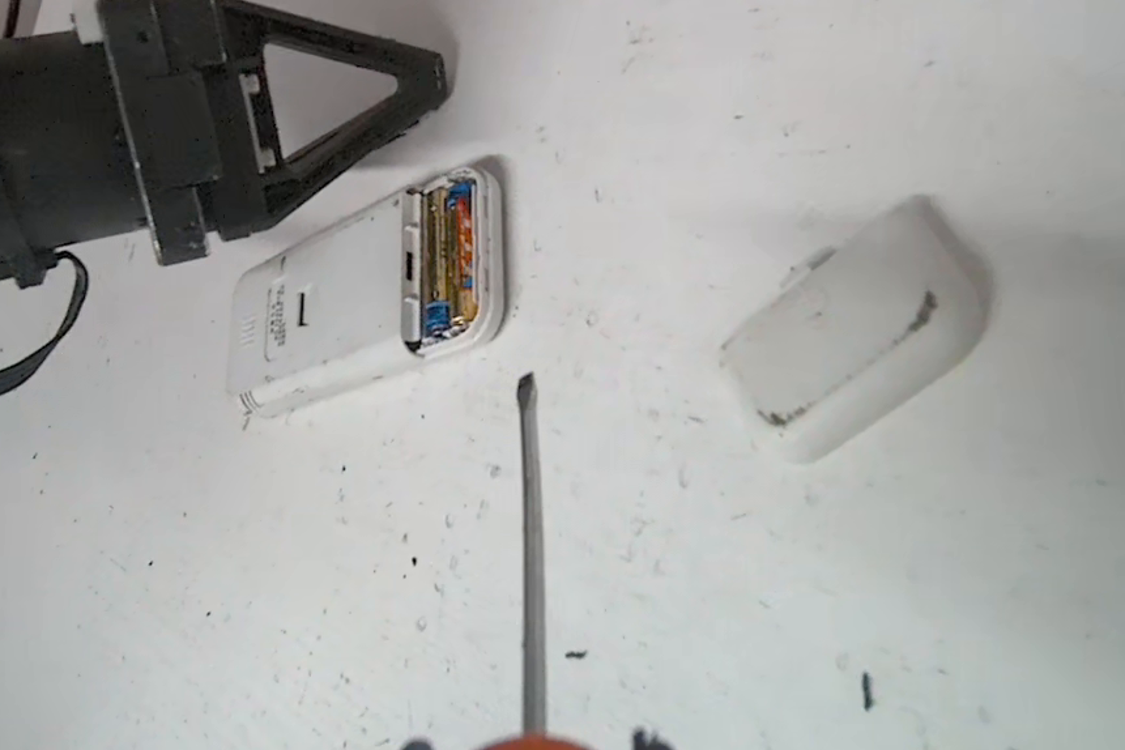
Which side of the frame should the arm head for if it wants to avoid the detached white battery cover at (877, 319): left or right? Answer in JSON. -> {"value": "left"}
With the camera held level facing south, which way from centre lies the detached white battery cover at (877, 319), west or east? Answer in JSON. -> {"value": "west"}
